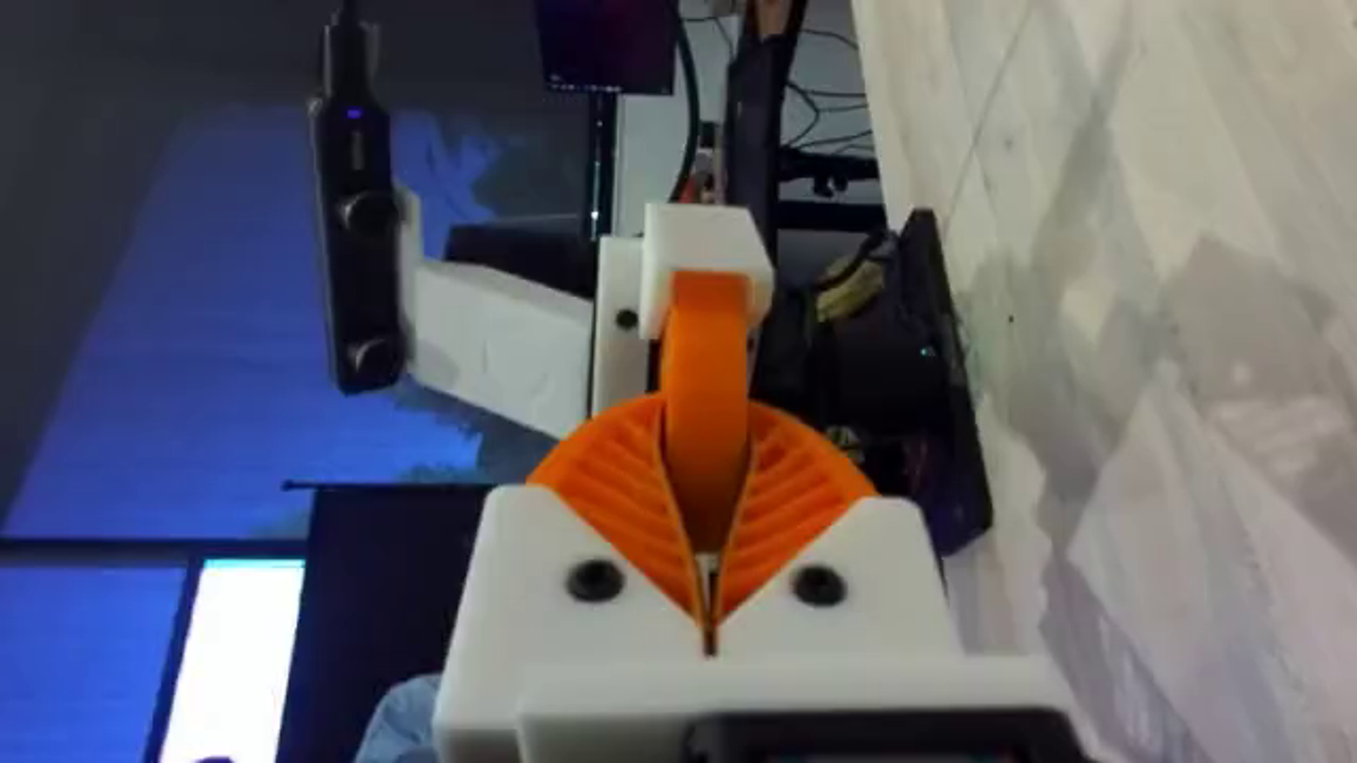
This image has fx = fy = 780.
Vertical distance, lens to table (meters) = 0.192
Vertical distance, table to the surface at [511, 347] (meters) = 0.232
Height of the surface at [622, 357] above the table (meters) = 0.188
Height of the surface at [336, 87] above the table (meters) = 0.299
